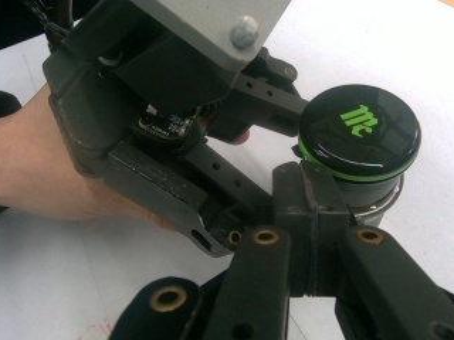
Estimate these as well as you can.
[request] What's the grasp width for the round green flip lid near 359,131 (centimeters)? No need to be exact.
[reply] I'd say 4 centimeters.
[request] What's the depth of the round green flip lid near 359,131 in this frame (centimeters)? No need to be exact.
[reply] Looks like 10 centimeters.
